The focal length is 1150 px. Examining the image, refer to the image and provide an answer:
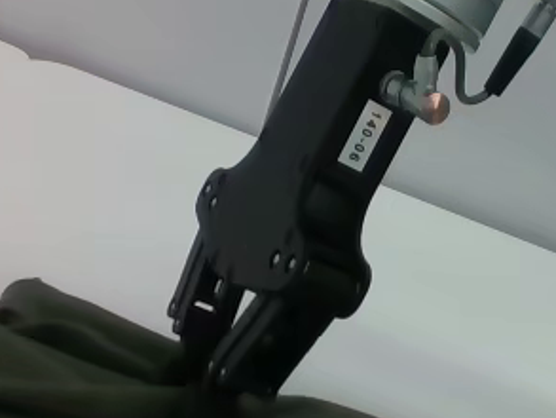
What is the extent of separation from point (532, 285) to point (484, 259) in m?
0.04

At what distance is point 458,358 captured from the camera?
60.4cm

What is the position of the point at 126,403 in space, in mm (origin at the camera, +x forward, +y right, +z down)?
(445, -57, 73)

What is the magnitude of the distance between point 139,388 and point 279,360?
6.9 cm

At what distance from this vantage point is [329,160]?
0.39 m

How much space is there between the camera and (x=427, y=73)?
1.267ft

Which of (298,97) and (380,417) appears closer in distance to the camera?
(298,97)

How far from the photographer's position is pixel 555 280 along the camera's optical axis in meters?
0.77

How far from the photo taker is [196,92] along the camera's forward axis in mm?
879

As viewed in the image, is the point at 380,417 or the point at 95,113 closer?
the point at 380,417

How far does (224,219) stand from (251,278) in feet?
0.10

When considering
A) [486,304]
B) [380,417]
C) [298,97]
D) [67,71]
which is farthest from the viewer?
[67,71]

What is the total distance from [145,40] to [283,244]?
0.52 m

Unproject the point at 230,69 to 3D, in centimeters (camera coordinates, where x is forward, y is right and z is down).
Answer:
(86.6, -3.5, -10.4)

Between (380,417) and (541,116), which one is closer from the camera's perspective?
(380,417)

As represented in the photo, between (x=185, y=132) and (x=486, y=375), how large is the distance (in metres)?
0.32

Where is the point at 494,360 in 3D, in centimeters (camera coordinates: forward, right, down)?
(61.7, 11.6, 8.2)

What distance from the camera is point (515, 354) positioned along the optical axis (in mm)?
631

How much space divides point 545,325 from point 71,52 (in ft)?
1.40

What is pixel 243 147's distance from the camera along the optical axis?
83.9 centimetres

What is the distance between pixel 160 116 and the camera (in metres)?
0.85

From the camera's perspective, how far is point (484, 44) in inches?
31.98

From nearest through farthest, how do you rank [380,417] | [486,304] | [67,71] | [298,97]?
[298,97]
[380,417]
[486,304]
[67,71]
